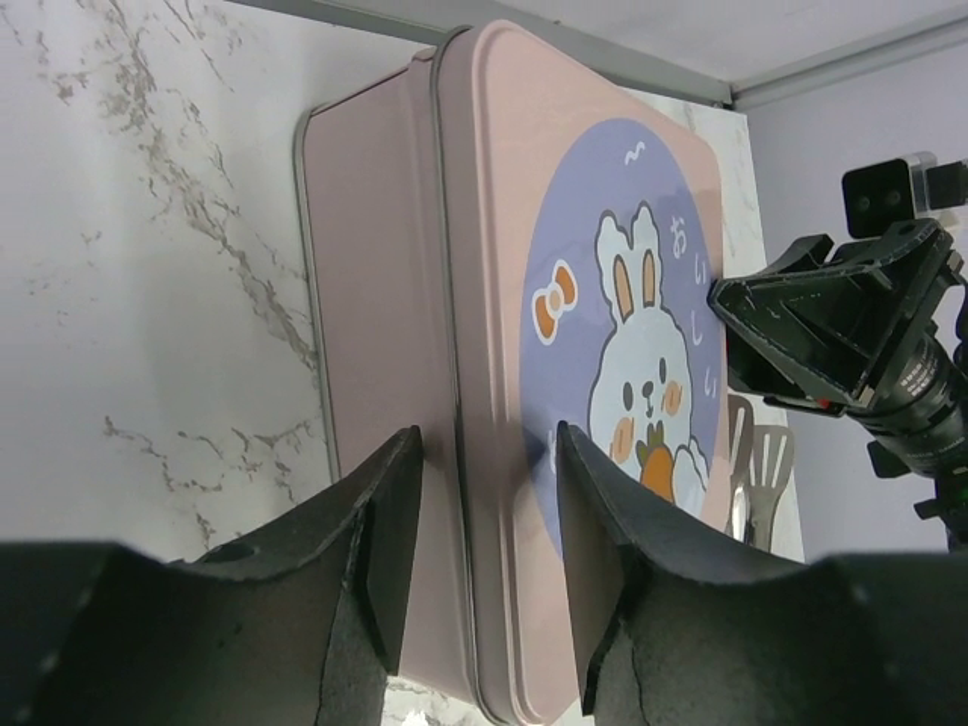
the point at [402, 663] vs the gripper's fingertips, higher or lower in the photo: Lower.
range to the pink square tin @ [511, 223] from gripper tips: 0.053m.
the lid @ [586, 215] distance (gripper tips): 0.070m.
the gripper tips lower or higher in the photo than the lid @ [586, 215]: Lower.
